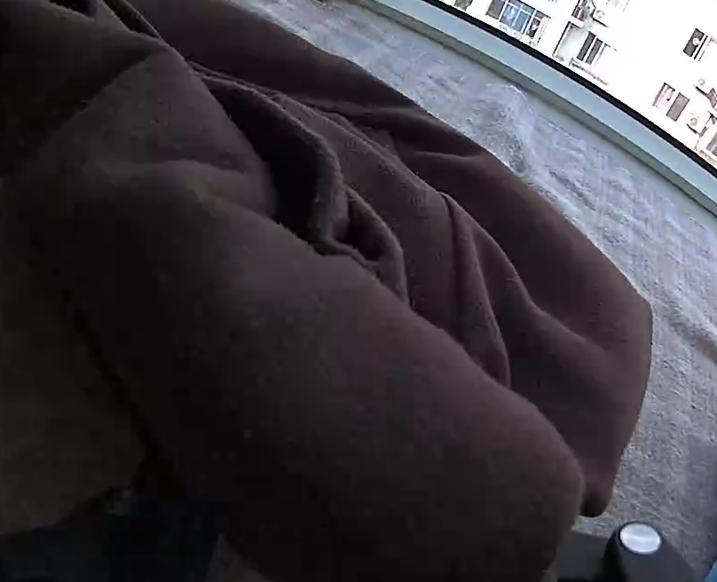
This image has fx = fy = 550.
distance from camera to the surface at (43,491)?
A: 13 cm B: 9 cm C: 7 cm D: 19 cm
A
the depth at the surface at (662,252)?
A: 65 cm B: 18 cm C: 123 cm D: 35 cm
D
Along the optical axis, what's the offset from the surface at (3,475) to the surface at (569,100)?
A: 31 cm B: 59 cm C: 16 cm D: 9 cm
A
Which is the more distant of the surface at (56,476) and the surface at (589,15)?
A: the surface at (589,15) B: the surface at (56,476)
A
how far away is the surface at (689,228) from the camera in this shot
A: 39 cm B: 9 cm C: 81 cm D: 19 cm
A
